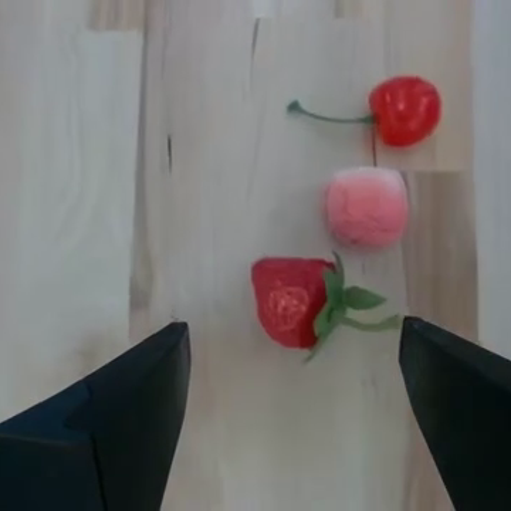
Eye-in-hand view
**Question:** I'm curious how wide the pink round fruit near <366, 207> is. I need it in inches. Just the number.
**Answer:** 1.1

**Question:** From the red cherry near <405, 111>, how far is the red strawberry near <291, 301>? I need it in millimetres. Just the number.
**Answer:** 79

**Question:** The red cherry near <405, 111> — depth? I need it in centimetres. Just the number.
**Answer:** 16.1

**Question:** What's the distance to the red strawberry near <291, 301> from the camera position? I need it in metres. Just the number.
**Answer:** 0.145

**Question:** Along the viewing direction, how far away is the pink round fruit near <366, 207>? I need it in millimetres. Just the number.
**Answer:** 153

